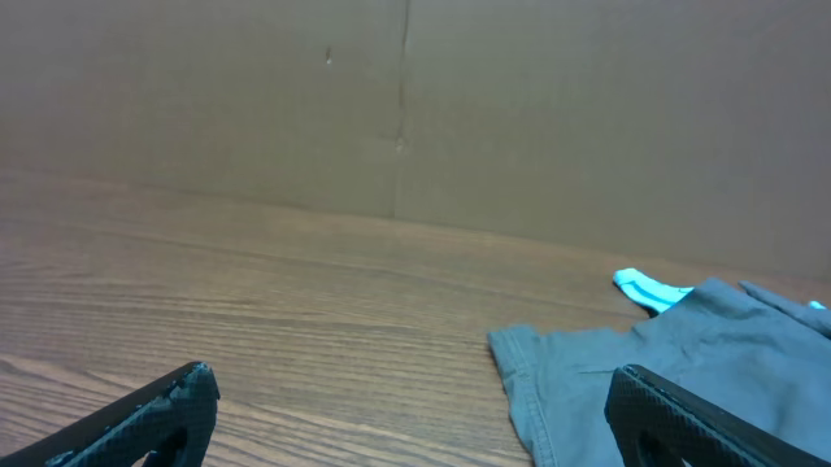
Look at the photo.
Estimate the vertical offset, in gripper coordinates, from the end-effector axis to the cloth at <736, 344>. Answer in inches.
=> 6.7 in down
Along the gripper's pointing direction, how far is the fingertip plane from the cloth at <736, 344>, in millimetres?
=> 223 mm
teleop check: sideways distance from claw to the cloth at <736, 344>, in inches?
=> 11.2 in right
